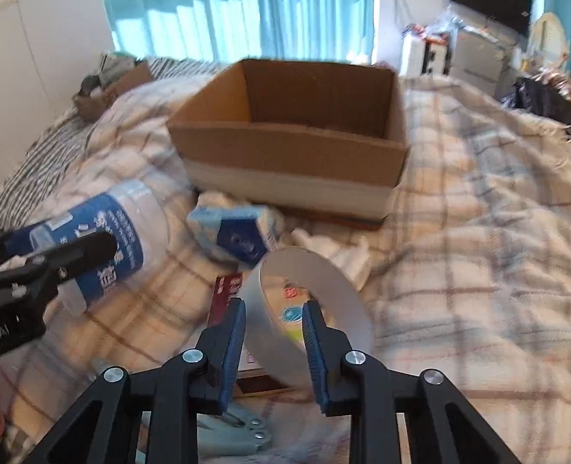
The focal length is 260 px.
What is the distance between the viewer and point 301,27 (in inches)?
69.27

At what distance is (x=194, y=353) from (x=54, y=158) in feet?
2.182

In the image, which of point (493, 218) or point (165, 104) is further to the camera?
point (165, 104)

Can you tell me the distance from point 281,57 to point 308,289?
2.451 m

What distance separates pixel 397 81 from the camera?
0.255m

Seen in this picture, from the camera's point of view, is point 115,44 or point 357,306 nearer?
point 357,306

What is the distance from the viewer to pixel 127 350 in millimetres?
152

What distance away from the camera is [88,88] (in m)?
0.478

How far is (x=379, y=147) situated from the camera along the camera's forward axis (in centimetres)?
18.3

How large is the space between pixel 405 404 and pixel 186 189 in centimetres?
29.0

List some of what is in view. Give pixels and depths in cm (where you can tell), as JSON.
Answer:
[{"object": "small medicine box", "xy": [232, 290]}, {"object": "bed", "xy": [474, 236], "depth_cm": 18.7}, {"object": "white tape ring", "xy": [313, 294]}, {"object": "blue tissue pack", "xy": [241, 238], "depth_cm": 21.0}]

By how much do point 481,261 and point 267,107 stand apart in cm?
34.8

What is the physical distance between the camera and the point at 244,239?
0.209 m

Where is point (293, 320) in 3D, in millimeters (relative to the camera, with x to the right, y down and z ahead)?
(5, 54, 157)

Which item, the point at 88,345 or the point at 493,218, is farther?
the point at 493,218

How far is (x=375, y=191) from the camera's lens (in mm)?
219

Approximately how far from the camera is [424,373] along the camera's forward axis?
66 mm

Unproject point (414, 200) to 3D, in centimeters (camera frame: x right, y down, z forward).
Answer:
(14.9, -3.7, 27.7)
